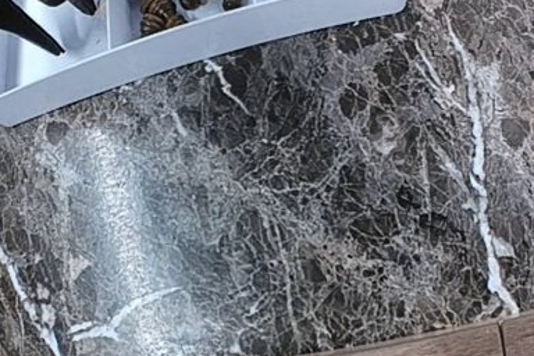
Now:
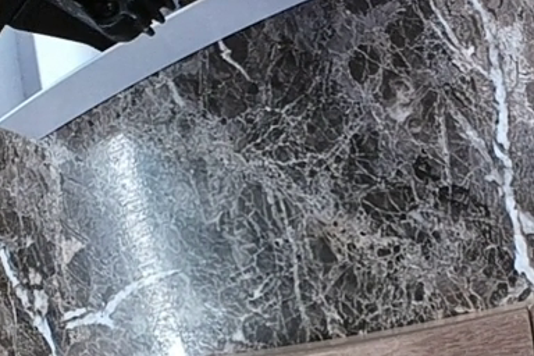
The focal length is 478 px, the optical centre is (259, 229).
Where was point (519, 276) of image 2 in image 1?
[492, 294]
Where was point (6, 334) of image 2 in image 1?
[13, 345]
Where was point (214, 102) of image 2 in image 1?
[215, 133]
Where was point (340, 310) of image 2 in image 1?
[328, 326]
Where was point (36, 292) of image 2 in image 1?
[44, 306]
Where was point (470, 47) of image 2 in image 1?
[451, 86]
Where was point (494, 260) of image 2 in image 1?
[469, 281]
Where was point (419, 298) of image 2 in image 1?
[400, 314]
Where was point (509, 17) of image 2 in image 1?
[488, 57]
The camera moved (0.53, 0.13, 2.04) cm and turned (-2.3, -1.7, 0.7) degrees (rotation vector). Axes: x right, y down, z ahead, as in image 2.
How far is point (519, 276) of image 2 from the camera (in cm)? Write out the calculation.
Same point in image 1: (492, 294)
Lens distortion: too large to triangulate
Depth by eye ≈ 18.2 cm
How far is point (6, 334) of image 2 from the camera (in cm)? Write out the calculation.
Same point in image 1: (13, 345)
Lens distortion: too large to triangulate
Depth by eye ≈ 24.1 cm
